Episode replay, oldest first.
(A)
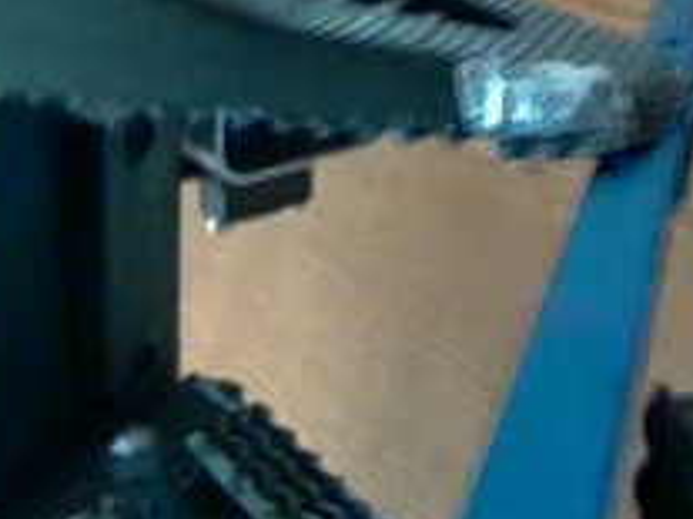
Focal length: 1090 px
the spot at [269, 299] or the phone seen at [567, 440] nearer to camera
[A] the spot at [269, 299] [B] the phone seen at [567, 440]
[B] the phone seen at [567, 440]
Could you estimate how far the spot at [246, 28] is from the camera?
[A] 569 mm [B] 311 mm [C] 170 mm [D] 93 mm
[D] 93 mm
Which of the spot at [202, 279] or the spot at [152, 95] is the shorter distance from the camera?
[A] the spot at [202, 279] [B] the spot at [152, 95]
[B] the spot at [152, 95]
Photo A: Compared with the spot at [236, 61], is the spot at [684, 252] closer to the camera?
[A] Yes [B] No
[B] No
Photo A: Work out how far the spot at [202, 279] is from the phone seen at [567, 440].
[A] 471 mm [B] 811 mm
[A] 471 mm
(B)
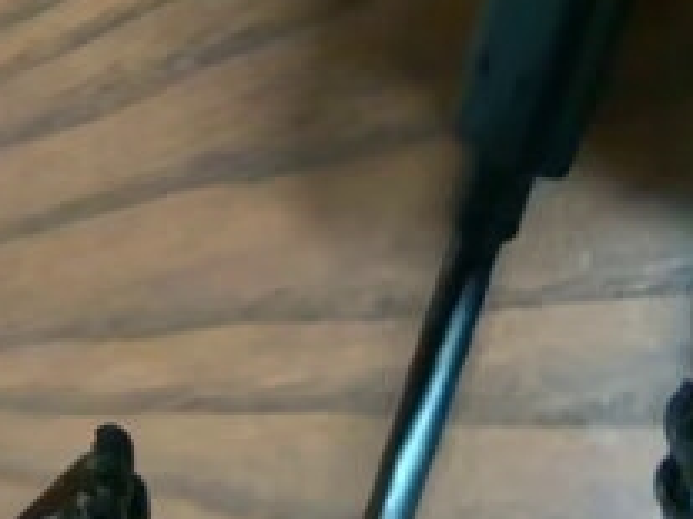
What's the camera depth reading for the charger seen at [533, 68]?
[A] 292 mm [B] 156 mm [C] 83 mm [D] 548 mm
[C] 83 mm
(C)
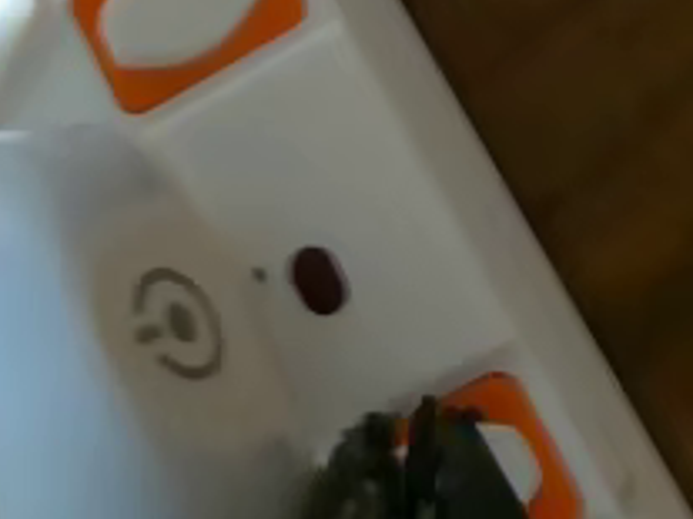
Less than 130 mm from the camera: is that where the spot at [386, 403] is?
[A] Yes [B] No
[A] Yes
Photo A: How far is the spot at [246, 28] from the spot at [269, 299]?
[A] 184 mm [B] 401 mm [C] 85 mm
[B] 401 mm
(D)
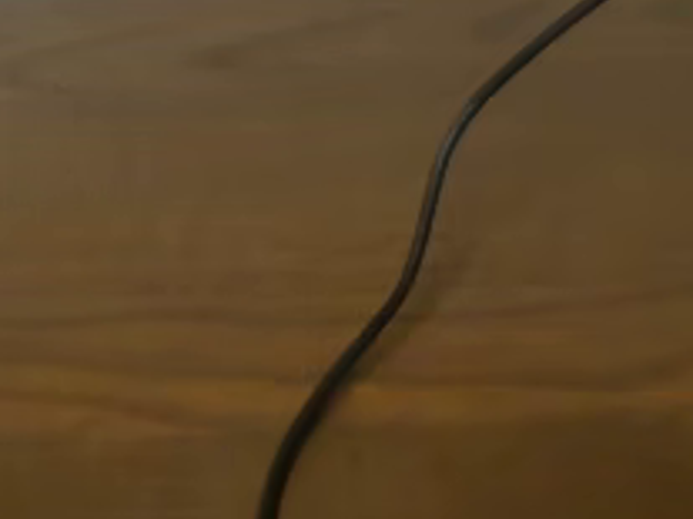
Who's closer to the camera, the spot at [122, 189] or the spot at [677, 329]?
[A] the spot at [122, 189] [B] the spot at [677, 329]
[B] the spot at [677, 329]
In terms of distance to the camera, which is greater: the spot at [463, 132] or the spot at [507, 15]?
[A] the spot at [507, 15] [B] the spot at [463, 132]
[A] the spot at [507, 15]
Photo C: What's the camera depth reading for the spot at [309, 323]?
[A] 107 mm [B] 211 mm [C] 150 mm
[A] 107 mm
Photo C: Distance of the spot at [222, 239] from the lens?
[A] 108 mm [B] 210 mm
[A] 108 mm
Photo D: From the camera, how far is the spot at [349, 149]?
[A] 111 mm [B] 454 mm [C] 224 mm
[B] 454 mm
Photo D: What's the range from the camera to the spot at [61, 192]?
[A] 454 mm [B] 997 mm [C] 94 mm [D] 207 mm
[A] 454 mm
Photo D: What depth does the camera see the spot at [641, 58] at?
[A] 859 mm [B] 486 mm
[B] 486 mm
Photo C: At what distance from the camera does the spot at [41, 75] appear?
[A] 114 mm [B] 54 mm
[A] 114 mm
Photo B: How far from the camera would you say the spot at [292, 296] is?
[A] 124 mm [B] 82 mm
[A] 124 mm
